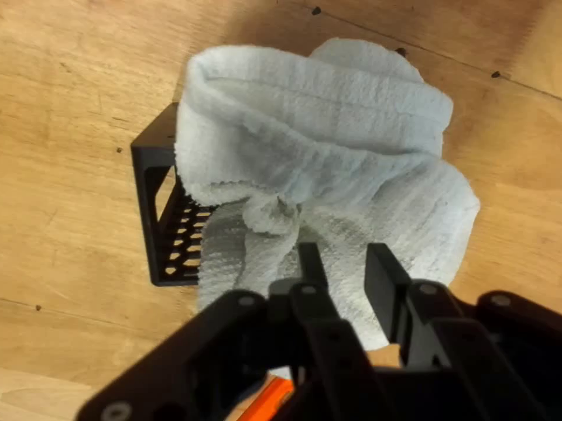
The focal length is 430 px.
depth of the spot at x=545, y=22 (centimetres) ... 32
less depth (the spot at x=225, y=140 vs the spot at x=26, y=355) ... spot at x=225, y=140
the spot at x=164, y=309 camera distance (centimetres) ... 39
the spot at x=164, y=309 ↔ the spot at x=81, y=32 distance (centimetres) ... 24
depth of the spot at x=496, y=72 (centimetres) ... 33
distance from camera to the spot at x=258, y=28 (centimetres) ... 31
